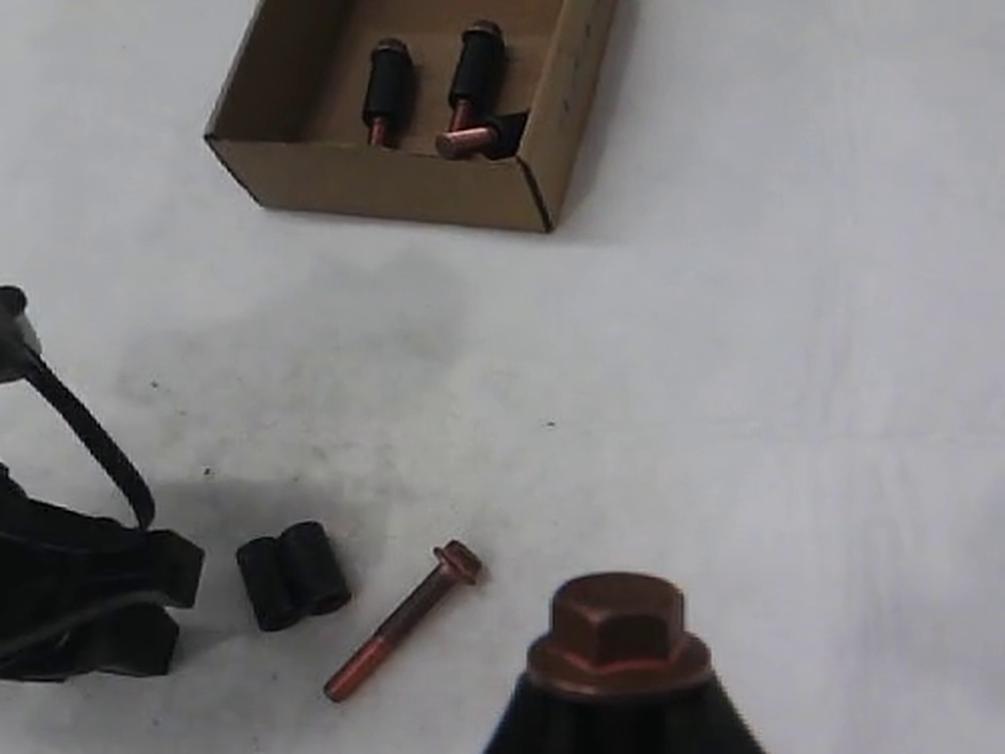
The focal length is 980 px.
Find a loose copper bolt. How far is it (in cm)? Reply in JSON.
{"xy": [400, 622], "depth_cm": 37.6}
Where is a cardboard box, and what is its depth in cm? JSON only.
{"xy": [380, 175], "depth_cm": 43.0}
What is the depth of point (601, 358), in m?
0.415
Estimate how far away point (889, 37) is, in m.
0.454
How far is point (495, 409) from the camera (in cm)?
41.5
